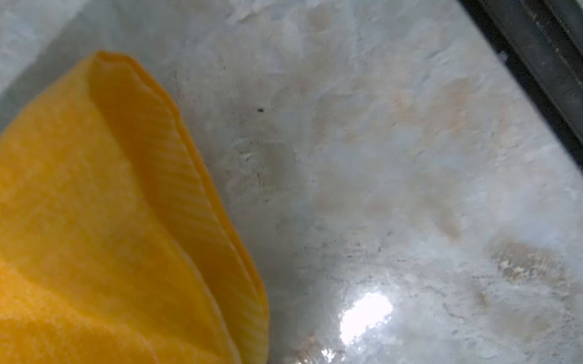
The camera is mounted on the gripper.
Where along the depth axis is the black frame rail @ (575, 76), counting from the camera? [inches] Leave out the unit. 4.9
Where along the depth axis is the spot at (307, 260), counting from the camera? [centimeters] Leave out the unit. 11.5
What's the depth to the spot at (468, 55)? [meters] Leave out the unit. 0.114
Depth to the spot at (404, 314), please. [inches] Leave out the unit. 4.9
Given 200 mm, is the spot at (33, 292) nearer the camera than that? Yes
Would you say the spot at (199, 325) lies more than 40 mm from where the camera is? Yes
